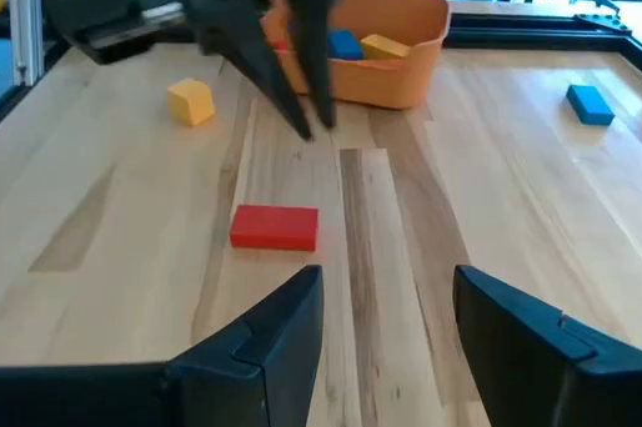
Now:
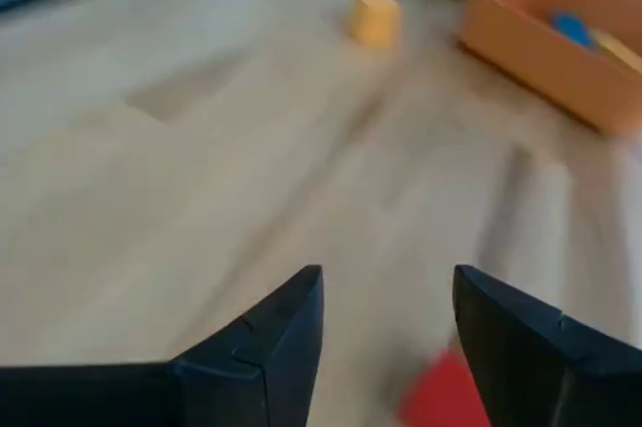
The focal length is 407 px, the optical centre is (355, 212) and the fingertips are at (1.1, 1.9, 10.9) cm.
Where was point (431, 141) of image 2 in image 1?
[282, 177]
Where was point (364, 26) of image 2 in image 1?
[189, 113]
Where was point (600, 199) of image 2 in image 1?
[412, 160]
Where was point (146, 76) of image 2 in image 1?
[40, 240]
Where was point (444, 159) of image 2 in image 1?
[296, 185]
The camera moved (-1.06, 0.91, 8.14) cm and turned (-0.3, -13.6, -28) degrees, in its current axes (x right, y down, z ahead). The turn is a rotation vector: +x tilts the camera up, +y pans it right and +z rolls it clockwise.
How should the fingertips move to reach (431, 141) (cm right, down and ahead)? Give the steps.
In image 1: (282, 177)
Lens distortion: small
Without the rotation = (282, 177) rotated by (0.3, 13.6, 28) degrees = (401, 168)
Disparity in x = 401 - 431 = -30 px
Pixels from centre = 401 - 355 = 46 px
Depth = (focal length · move right - pixels from centre · move ahead) / disparity = (407 · (-1.06) - 46 · 8.14) / (-30) = (-431.42 - 374.44) / (-30) = -805.86 / (-30) = 26.9 cm
Right of the camera = (x - centre x) · depth / focal length = (431 - 355) · 26.9 / 407 = 5.0 cm
Down from the camera = (y - centre y) · depth / focal length = (141 - 212) · 26.9 / 407 = -4.7 cm
Offset = (right, down, depth) - fingertips = (5.0, -4.7, 26.9) - (1.1, 1.9, 10.9) = (3.9, -6.6, 16.0) cm
If I closed now, would that point be between the fingertips? no
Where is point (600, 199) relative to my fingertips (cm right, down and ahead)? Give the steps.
In image 1: (412, 160)
Lens distortion: small
Without the rotation = (412, 160) rotated by (0.3, 13.6, 28) degrees = (532, 214)
Disparity in x = 532 - 600 = -68 px
Pixels from centre = 532 - 355 = 177 px
Depth = (focal length · move right - pixels from centre · move ahead) / disparity = (407 · (-1.06) - 177 · 8.14) / (-68) = (-431.42 - 1440.78) / (-68) = -1872.2 / (-68) = 27.5 cm
Right of the camera = (x - centre x) · depth / focal length = (600 - 355) · 27.5 / 407 = 16.6 cm
Down from the camera = (y - centre y) · depth / focal length = (199 - 212) · 27.5 / 407 = -0.9 cm
Offset = (right, down, depth) - fingertips = (16.6, -0.9, 27.5) - (1.1, 1.9, 10.9) = (15.5, -2.8, 16.6) cm
If I closed now, would that point be between the fingertips? no
